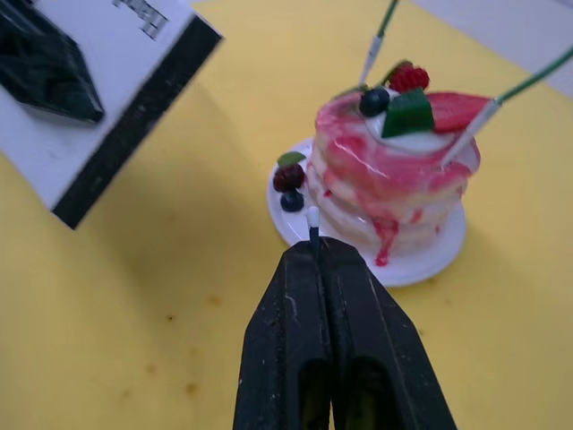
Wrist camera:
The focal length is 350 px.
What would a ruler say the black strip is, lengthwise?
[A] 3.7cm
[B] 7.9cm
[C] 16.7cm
B
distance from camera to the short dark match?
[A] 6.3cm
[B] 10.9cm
B
